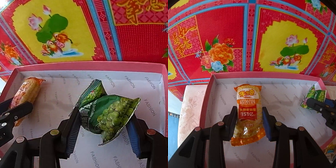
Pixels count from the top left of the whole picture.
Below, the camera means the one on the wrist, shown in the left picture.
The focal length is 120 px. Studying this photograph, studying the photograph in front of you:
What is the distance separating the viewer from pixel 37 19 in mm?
117

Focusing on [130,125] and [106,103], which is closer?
[130,125]

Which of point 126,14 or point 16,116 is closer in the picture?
point 126,14

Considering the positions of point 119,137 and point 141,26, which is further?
point 119,137

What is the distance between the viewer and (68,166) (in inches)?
4.77

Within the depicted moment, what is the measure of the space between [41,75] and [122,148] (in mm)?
185

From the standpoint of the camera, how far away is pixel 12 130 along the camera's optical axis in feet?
0.61

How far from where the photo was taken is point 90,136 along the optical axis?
0.432 feet

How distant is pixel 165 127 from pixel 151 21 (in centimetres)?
10.0

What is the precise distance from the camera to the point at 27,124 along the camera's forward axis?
179mm

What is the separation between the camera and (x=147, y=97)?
127 mm

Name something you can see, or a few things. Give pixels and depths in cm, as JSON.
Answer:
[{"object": "crumpled green pea packet", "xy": [109, 113], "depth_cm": 10.0}, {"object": "orange packet", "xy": [28, 92], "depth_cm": 18.4}]

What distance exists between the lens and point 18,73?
0.24 m

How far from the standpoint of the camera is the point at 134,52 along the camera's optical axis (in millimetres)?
117

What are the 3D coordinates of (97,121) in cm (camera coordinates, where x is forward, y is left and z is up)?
(10.3, -1.2, -3.4)

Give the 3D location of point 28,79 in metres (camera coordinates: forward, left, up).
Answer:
(0.200, 0.102, 0.007)

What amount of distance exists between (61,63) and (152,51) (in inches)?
4.91
